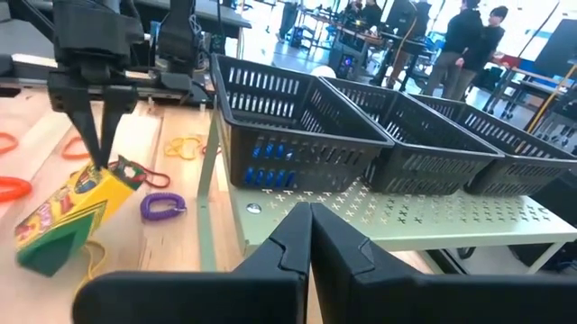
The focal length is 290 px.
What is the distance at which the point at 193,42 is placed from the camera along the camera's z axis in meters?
0.574

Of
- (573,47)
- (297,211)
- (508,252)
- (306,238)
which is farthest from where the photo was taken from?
(573,47)

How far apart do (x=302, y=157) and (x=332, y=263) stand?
11.3 centimetres

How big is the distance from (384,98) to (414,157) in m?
0.159

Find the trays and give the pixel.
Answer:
(297, 126)

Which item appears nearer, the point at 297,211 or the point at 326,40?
the point at 297,211

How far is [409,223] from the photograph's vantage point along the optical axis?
0.699 ft

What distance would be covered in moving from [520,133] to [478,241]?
0.175 meters

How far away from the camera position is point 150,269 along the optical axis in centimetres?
29.7

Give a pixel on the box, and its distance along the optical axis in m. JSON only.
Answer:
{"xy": [73, 216], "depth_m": 0.248}

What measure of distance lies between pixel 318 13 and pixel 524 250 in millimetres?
3152

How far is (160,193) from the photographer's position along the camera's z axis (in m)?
0.389

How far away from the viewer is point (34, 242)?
0.239 metres

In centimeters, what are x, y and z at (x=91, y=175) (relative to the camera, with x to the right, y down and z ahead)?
(-18.2, 1.1, 27.1)

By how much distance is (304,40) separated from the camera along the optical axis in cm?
380.3

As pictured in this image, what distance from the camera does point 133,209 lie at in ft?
1.183

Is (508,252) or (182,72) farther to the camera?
(508,252)

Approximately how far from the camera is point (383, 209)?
220 millimetres

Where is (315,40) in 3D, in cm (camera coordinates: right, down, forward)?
(38.2, -157.9, 371.3)
